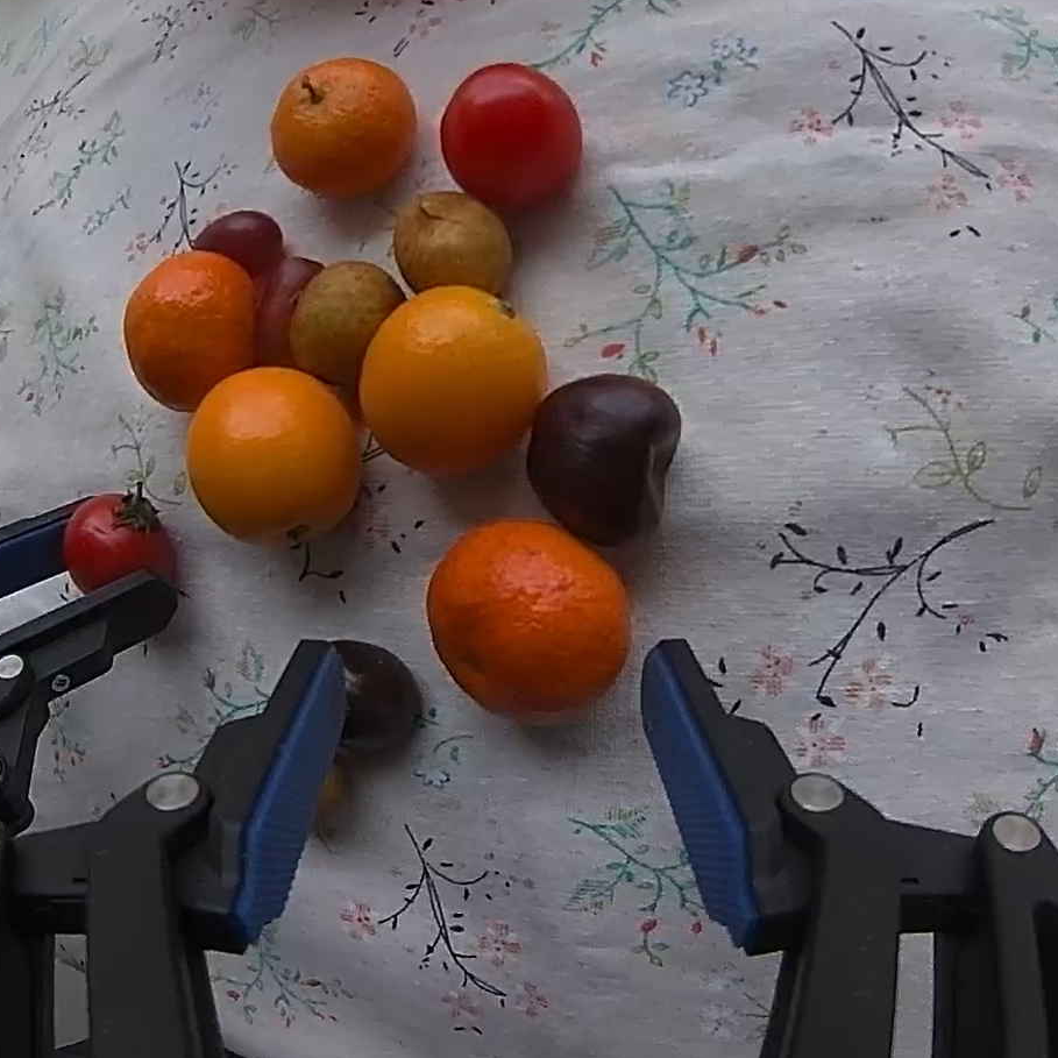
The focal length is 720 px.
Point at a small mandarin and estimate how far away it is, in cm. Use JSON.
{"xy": [526, 617], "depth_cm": 11.7}
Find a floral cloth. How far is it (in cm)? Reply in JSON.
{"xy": [1008, 248], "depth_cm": 11.4}
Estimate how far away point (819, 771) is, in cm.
12.4
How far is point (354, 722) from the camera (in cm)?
14.2
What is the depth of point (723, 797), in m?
0.08
